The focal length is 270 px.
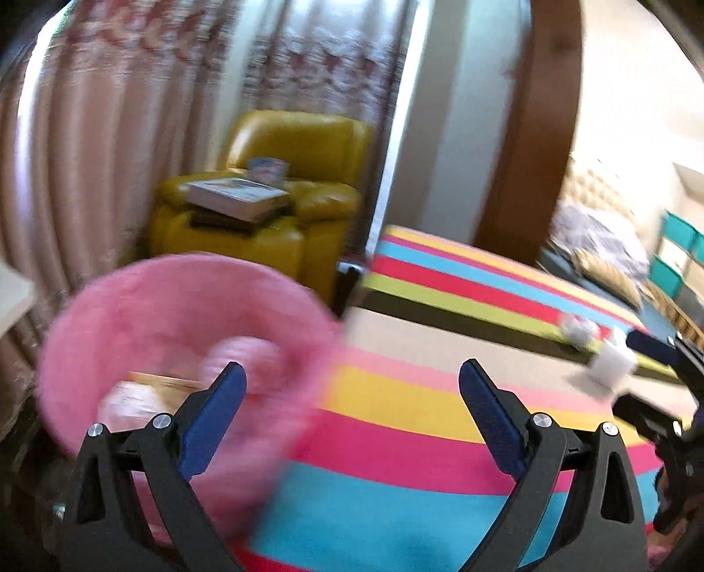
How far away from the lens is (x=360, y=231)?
6.023ft

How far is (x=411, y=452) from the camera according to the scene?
154 millimetres

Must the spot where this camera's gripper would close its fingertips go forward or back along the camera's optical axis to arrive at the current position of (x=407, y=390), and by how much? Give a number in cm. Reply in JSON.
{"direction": "forward", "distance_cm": 7.1}

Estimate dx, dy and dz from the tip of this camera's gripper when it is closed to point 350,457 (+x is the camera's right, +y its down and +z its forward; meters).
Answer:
(-0.002, 0.069, 0.015)

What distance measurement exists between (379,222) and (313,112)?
885mm

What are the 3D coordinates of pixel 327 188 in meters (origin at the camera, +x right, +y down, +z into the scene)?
(-0.113, -0.423, 1.073)

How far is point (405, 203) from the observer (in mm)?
1566

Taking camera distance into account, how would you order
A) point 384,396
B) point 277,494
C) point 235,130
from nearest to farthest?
point 277,494, point 384,396, point 235,130

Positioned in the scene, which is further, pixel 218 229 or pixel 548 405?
pixel 218 229

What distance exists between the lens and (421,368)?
22.5 centimetres

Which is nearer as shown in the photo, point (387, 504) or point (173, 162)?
point (387, 504)

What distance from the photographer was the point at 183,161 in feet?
3.662

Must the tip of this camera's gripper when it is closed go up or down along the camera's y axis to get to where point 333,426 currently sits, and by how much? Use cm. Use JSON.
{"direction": "down", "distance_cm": 5.6}

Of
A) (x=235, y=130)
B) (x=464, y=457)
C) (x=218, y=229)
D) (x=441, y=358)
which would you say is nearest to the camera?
(x=464, y=457)

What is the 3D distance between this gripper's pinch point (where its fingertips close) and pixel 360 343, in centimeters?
11.0

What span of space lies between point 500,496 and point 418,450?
72 millimetres

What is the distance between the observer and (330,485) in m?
0.127

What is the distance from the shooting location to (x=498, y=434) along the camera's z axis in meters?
0.073

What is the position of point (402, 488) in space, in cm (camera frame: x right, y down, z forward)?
(2.9, 12.0, 13.0)

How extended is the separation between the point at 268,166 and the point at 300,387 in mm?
1299

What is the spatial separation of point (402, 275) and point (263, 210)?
0.788 metres

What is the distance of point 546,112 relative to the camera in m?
0.545

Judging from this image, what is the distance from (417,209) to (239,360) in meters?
1.550

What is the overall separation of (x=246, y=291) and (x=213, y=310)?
0.054m

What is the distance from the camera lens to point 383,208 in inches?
67.71

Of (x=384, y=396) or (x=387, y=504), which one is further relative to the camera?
(x=384, y=396)

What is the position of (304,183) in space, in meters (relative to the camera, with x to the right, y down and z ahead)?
(-0.263, -0.568, 1.349)
